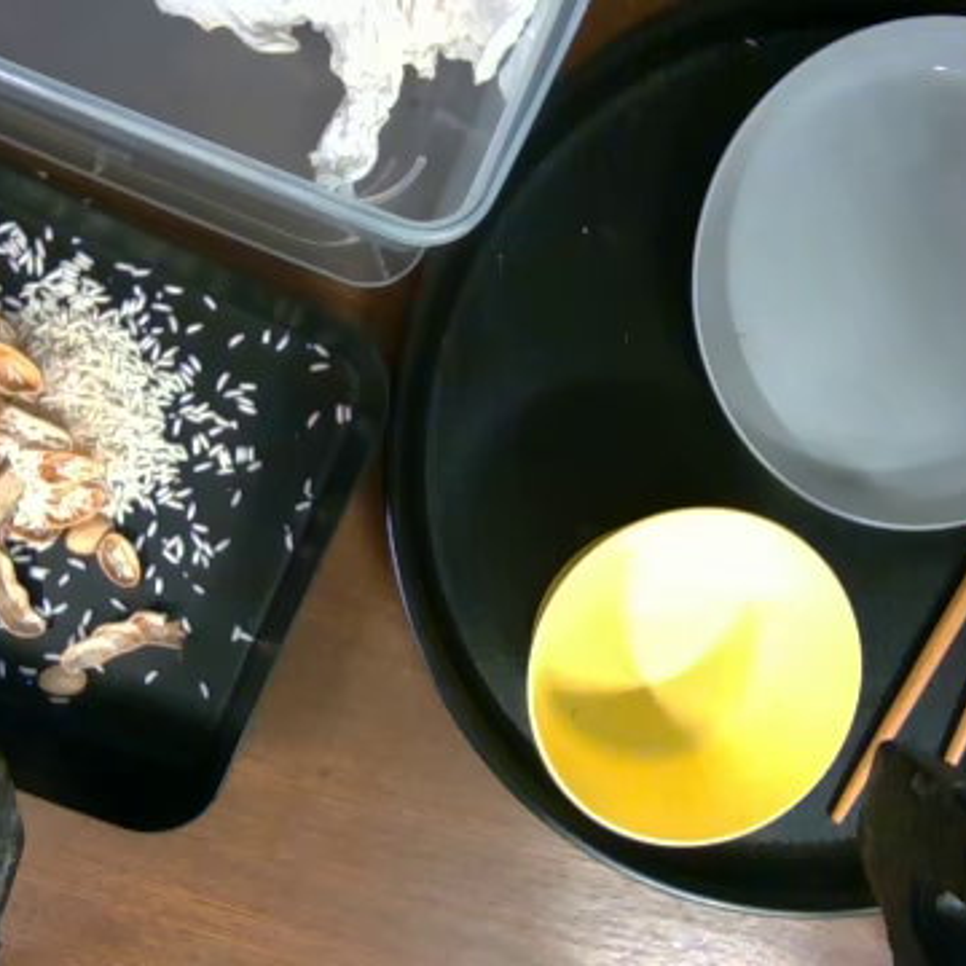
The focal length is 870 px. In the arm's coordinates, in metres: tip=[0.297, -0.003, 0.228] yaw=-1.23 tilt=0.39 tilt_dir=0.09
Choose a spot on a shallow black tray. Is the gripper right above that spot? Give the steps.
Shallow black tray: at (119, 752)
Spot straight below the gripper: (383, 526)
Error right in the image ≈ -0.097 m
Error up in the image ≈ -0.086 m
Image right, in the arm's axes = (cos(yaw), sin(yaw)) = (cos(-1.23), sin(-1.23)) = (0.334, -0.942)
Image up, in the arm's axes = (-sin(yaw), cos(yaw)) = (0.942, 0.334)
Move = error right × image right + error up × image up = -0.097 × (0.334, -0.942) + (-0.086) × (0.942, 0.334) = (-0.113, 0.063) m
Goal = tip + move = (0.297, -0.003) + (-0.113, 0.063) = (0.184, 0.060) m
Length of the move = √((-0.113)² + 0.063²) = 0.129 m
Lined up (within 0.02 m)? 0.129 ≥ 0.02, so no
